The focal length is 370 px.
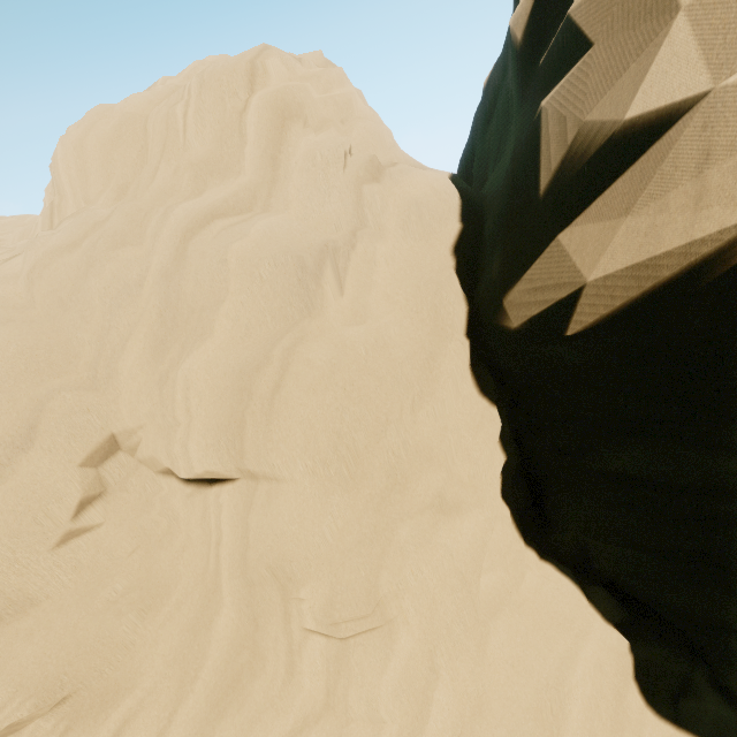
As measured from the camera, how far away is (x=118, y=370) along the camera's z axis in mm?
6238

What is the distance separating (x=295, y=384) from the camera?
219 inches

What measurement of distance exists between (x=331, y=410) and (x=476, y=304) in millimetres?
3333

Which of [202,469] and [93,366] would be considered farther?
[93,366]

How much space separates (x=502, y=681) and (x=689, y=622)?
4053mm

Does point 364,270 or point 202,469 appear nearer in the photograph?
point 202,469

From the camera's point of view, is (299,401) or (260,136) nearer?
(299,401)

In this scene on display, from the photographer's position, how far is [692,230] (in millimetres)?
3408

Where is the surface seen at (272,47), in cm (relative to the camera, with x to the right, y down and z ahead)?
(-194, -647, 744)

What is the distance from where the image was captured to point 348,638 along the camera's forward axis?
5848 mm

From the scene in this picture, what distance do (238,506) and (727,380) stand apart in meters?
7.02

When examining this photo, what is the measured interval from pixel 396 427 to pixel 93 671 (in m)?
6.10

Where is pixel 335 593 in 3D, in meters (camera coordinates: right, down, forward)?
(-0.49, 3.38, 5.53)

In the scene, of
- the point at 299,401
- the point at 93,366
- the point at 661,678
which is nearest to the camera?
the point at 299,401

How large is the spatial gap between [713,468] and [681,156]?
14.2 ft

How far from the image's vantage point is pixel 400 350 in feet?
19.9

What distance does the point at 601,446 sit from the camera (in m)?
6.73

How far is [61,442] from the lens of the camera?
595 cm

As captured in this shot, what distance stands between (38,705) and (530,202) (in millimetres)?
10042

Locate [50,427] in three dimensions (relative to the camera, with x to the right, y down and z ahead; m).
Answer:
(-5.08, 0.95, 5.88)

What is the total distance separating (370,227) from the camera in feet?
22.6

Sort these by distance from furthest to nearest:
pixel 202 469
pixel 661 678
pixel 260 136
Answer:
pixel 661 678, pixel 260 136, pixel 202 469

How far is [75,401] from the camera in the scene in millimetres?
6074
